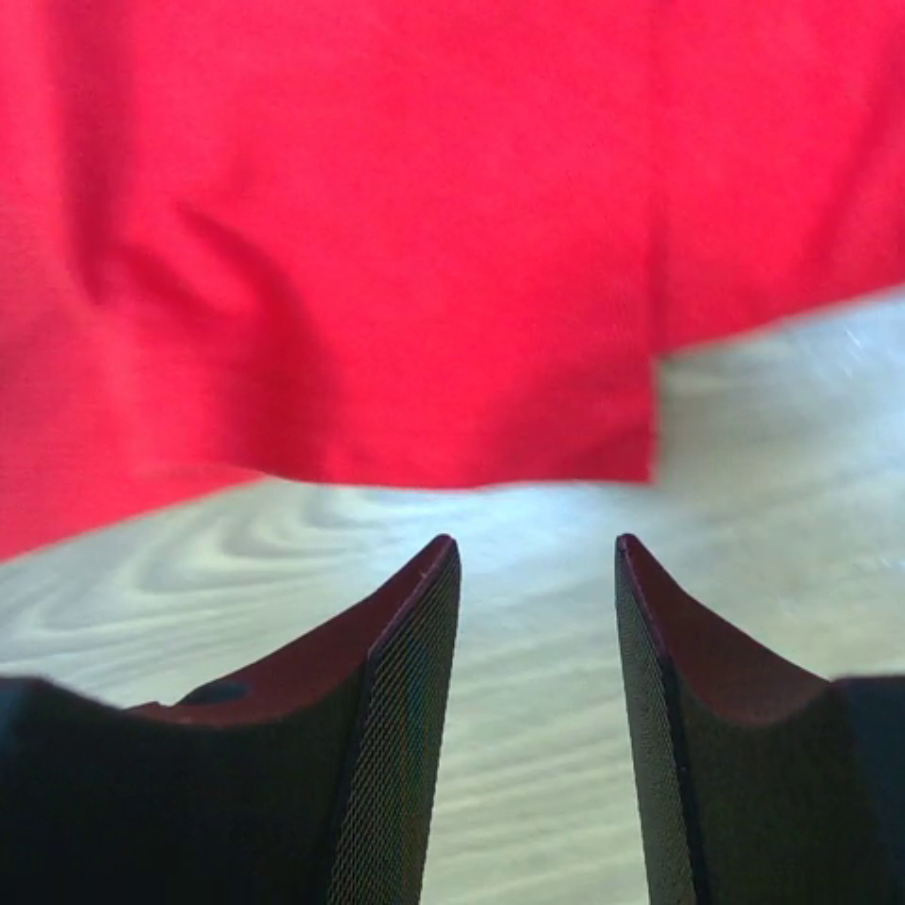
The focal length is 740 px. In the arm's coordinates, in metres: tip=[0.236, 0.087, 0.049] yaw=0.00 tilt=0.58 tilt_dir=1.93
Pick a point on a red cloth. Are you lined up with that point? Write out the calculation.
Red cloth: pixel (325, 240)
Going straight down, the gripper lands at: (571, 488)
Offset right in the picture ~ -0.054 m
Offset up in the picture ~ 0.060 m
Picture right, in the arm's axes = (cos(yaw), sin(yaw)) = (cos(0.00), sin(0.00)) = (1.000, 0.000)
Picture up, in the arm's axes = (-sin(yaw), cos(yaw)) = (0.000, 1.000)
Move = offset right * picture right + offset up * picture up = -0.054 * (1.000, 0.000) + 0.060 * (0.000, 1.000) = (-0.054, 0.060) m
Target = tip + move = (0.236, 0.087) + (-0.054, 0.060) = (0.182, 0.147) m
Distance to move = sqrt((-0.054)**2 + 0.060**2) = 0.081 m
Lined up (within 0.02 m)? 0.081 >= 0.02, so no
